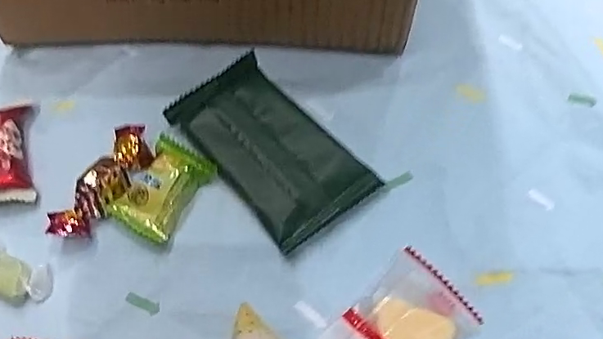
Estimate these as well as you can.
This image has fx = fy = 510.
how far away is the dark green packet from the camera in this shot
Reply in plain English. Answer: I'd estimate 211 mm.
Estimate the dark green packet's real width, not how big it looks in the image. Reply in plain English. Answer: Close to 46 mm.
Taking depth into account, what's the distance between the dark green packet at x=292, y=173 and the light blue cloth at x=601, y=221? Reply in plain English. Answer: 146 mm
